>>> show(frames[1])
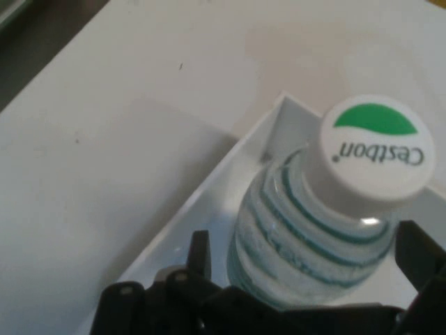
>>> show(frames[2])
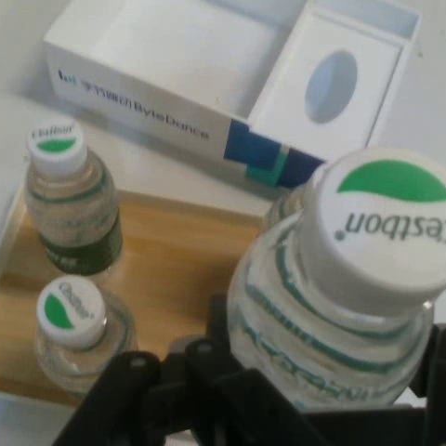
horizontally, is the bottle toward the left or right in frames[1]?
right

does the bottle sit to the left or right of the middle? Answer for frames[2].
left

